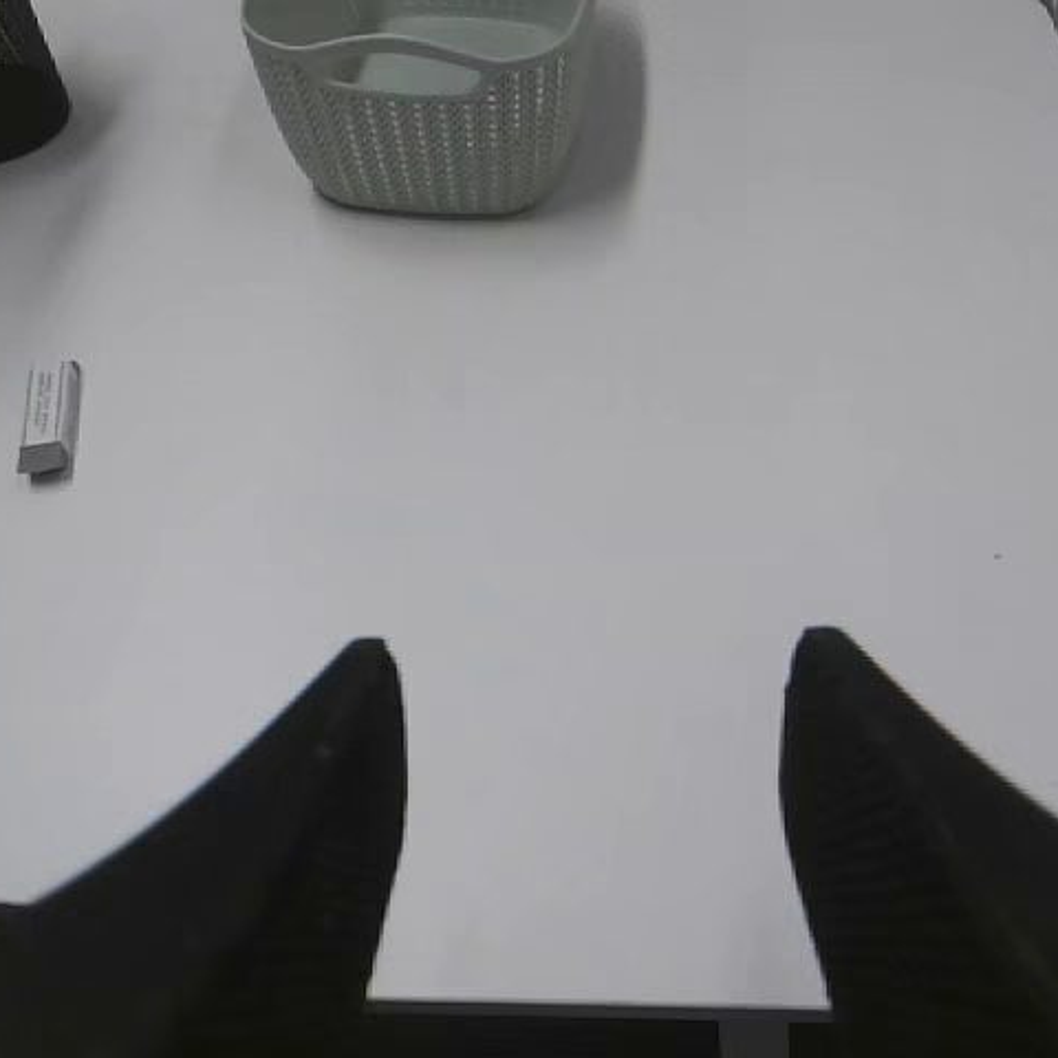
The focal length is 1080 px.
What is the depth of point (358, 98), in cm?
46.1
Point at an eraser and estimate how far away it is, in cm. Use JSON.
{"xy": [49, 415], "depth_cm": 42.2}
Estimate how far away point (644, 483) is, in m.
0.420
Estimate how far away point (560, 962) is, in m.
0.312
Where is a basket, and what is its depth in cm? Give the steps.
Pixel: (419, 98)
Edge pixels: (272, 109), (576, 109)
Size in the image = 576 − 272 = 304 px
Physical size ≈ 13.4 cm
Depth = focal length × physical size / size in the image = 1080 × 13.4 / 304 = 47.6 cm
